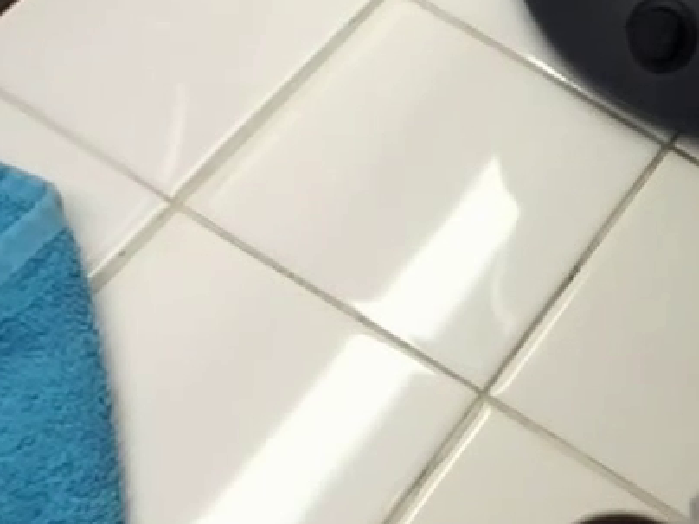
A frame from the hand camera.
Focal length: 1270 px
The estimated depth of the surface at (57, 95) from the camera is 43.4cm.
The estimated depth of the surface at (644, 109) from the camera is 41.0cm.
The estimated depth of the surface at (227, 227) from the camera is 40.7cm.
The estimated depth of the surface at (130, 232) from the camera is 40.7cm.
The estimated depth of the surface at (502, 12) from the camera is 44.8cm.
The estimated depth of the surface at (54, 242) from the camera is 38.6cm.
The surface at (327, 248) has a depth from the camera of 40.2cm.
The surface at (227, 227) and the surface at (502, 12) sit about 12.6cm from each other.
